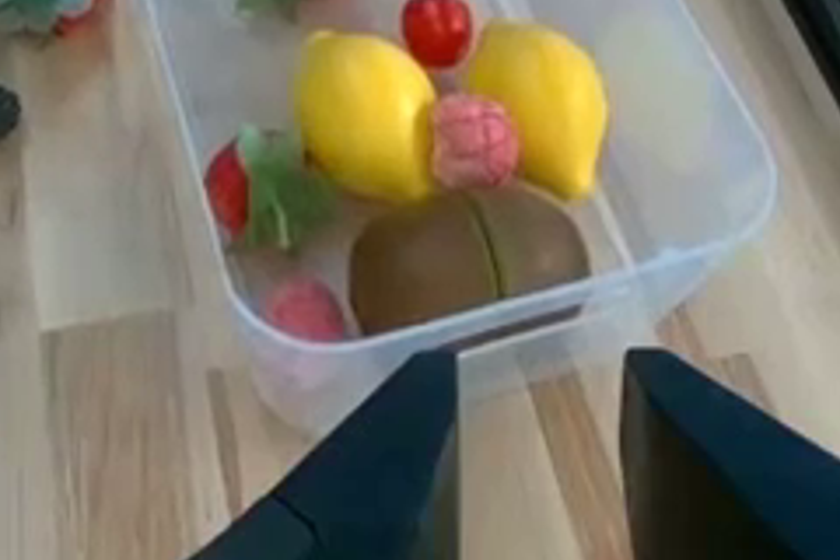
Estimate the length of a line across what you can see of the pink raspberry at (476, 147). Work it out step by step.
Real size ≈ 2.5 cm
Endpoints: (476, 96), (476, 183)
Size in pixels = 183 - 96 = 87 px
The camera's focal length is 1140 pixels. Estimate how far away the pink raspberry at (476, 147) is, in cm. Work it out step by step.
Depth = focal length * real size / size in pixels = 1140 * 2.5 / 87 = 32.8 cm
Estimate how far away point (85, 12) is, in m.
0.360
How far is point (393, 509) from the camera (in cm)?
7.3
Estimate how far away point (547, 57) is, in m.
0.337
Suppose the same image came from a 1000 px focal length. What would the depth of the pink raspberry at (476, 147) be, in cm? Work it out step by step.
Depth = focal length * real size / size in pixels = 1000 * 2.5 / 87 = 28.7 cm
